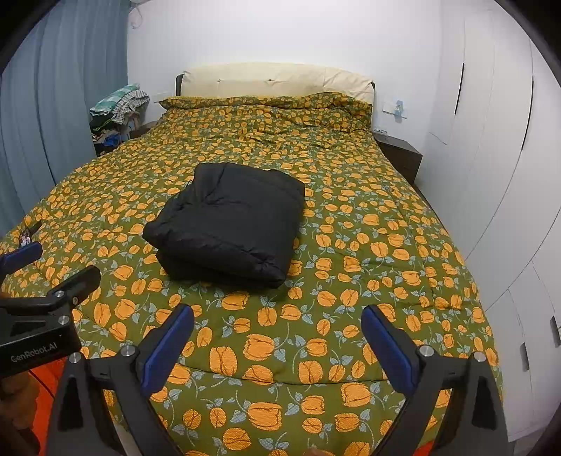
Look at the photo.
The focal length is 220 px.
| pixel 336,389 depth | 0.253 meters |
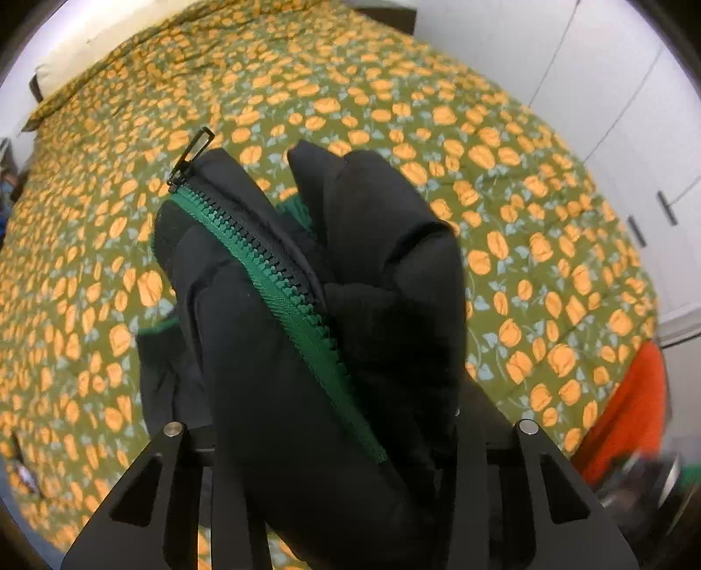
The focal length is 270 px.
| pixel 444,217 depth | 0.338 meters |
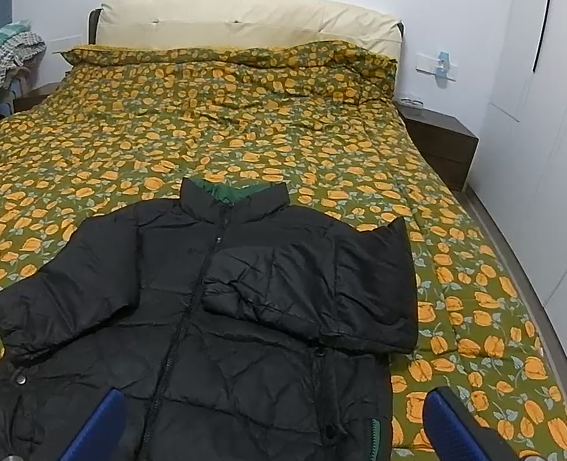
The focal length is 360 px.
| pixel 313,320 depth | 0.437 meters |
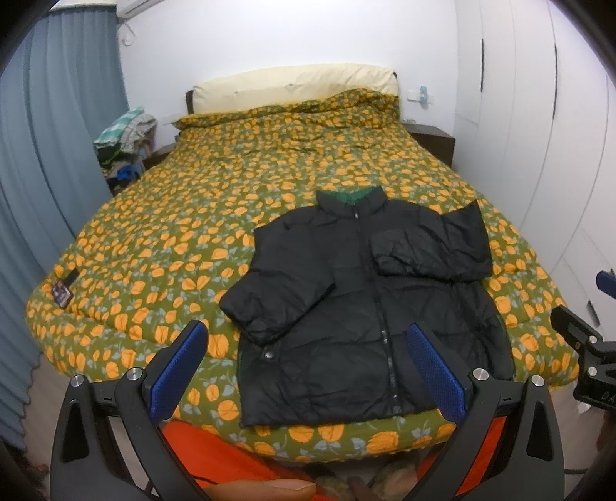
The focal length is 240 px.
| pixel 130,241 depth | 0.671 meters |
